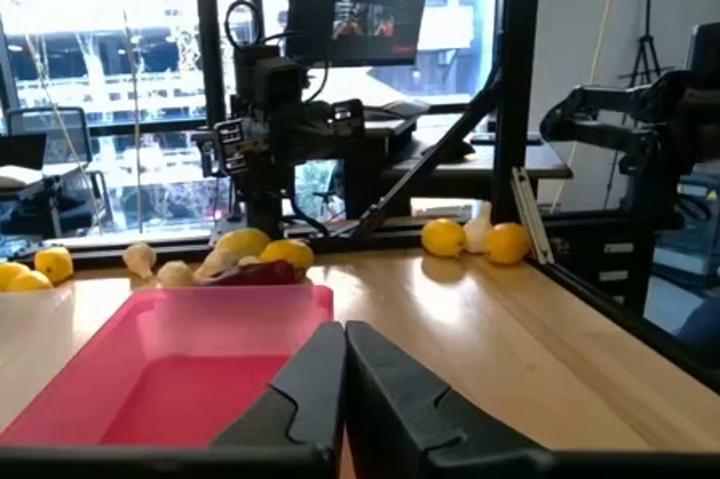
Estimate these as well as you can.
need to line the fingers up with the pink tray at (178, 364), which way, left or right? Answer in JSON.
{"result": "left"}

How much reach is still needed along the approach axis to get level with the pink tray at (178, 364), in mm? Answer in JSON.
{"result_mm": 319}

